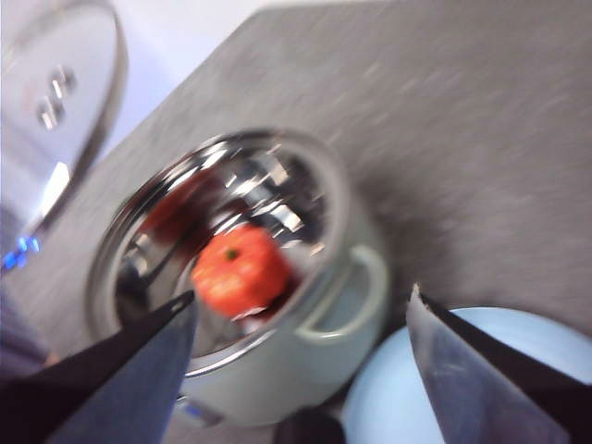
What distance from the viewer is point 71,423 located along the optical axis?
68 millimetres

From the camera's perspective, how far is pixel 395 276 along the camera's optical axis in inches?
15.48

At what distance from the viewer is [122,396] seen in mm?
84

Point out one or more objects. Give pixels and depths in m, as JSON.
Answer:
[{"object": "orange-red pumpkin", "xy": [242, 268], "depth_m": 0.340}, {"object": "steamer", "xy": [288, 369], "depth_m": 0.281}]

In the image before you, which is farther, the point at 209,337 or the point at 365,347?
the point at 209,337

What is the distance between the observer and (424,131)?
19.28 inches

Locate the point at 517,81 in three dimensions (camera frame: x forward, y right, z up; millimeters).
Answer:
(475, 242, 158)

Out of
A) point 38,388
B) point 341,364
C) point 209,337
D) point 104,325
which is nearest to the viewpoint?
point 38,388

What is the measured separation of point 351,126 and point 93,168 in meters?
0.53

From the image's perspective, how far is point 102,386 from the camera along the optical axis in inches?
3.01

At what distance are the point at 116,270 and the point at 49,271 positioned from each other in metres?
0.36

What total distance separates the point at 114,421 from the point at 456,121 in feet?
1.55

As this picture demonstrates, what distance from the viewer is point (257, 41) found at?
0.84 meters

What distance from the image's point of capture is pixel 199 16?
0.92m

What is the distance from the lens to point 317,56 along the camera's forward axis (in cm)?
69.5

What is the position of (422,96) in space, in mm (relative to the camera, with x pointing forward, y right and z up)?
(527, 150, 157)

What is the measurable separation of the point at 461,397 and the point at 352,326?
15.6 cm

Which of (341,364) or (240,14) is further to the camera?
(240,14)
